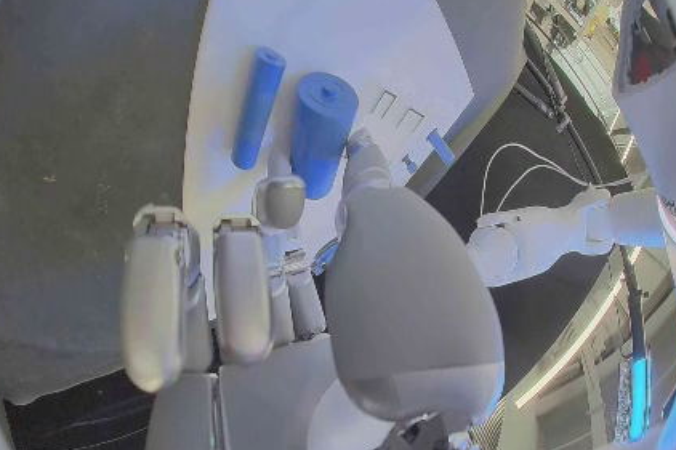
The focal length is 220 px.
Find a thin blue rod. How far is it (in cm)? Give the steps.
Position in the image: (257, 108)
Endpoints: (243, 169), (271, 51)
Span in pixels = sqrt((271 - 243)^2 + (169 - 51)^2) = 121 px
Actual span: about 5.0 cm
Depth = focal length * actual span / span in pixels = 220 * 5.0 / 121 = 9.1 cm
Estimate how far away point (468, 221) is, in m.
0.711
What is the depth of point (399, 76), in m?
0.157
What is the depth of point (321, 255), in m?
0.371
